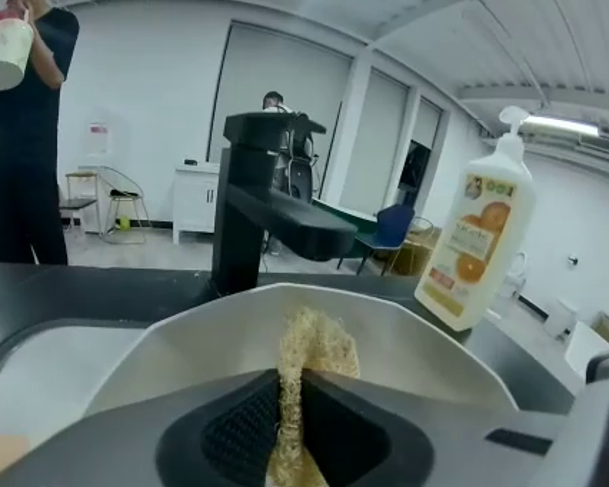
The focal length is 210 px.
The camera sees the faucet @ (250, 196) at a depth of 15.3 cm.
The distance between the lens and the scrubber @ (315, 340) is 11.4 cm.
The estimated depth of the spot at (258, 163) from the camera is 18.2 cm.
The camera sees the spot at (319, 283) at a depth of 31.8 cm.
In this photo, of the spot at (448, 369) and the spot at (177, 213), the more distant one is the spot at (177, 213).
